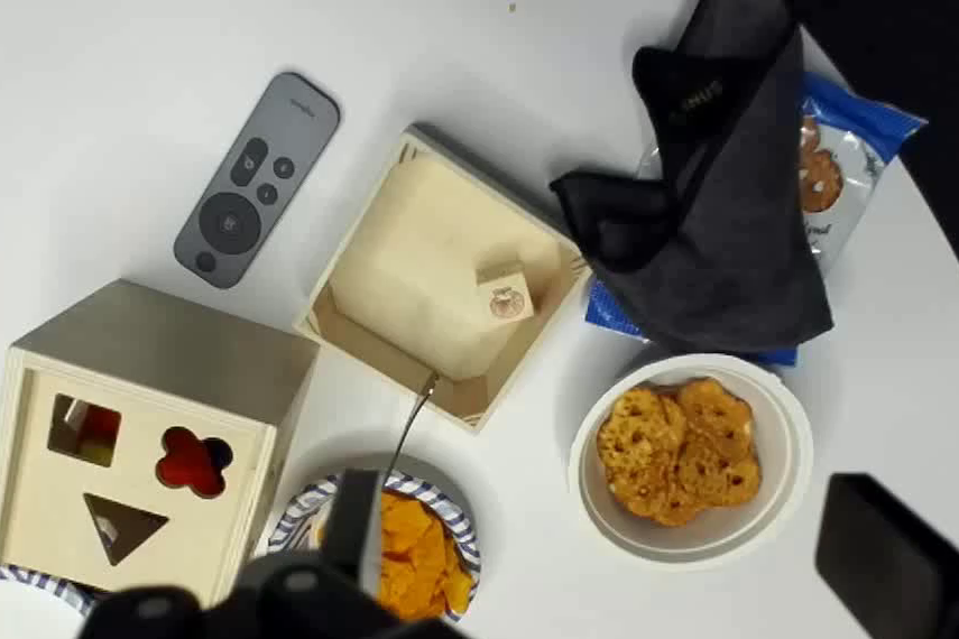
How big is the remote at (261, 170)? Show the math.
Actual size ~ 13.9 cm
Edges: (197, 275), (314, 87)
Size in the image = sqrt((314 - 197)**2 + (275 - 87)**2) = 221 px
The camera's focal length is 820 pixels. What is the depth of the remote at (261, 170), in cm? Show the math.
Distance = focal length * actual size / size in the image = 820 * 13.9 / 221 = 51.6 cm
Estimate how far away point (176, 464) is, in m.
0.457
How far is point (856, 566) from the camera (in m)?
0.148
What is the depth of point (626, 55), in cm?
48.1
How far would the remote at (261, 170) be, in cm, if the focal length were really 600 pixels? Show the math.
Distance = focal length * actual size / size in the image = 600 * 13.9 / 221 = 37.7 cm
